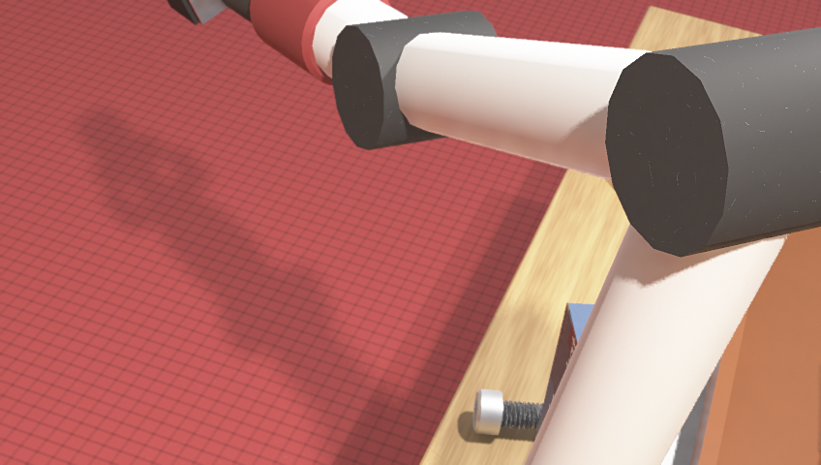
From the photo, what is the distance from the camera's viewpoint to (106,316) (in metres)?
2.087

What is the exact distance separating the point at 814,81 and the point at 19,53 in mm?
2351

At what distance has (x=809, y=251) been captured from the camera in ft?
4.092

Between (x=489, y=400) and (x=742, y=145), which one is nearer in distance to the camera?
(x=742, y=145)

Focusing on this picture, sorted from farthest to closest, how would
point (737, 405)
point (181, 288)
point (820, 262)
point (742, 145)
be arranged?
point (181, 288)
point (820, 262)
point (737, 405)
point (742, 145)

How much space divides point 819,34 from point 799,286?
751mm

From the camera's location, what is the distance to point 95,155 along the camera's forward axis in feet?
7.907

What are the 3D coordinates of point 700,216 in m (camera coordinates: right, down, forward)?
(0.092, -0.005, 0.462)

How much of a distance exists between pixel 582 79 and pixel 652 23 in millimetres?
1040

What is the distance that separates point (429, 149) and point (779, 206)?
2.088 metres

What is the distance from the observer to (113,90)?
2580 millimetres

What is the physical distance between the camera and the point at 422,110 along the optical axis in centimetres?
72.1

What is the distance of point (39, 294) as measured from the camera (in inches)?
83.04

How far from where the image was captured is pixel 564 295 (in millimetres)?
1162

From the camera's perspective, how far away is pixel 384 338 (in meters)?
2.119

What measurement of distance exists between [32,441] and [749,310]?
105.5cm

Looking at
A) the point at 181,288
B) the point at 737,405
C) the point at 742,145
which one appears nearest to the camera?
the point at 742,145

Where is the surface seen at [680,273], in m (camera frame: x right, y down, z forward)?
(0.094, 0.014, 0.505)

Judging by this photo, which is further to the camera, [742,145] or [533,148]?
[533,148]

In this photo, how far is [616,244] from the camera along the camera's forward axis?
122.8cm

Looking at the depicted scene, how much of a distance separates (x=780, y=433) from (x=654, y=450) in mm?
509

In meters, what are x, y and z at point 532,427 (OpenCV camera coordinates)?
(0.086, 0.137, 1.019)

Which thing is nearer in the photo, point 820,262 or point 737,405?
point 737,405
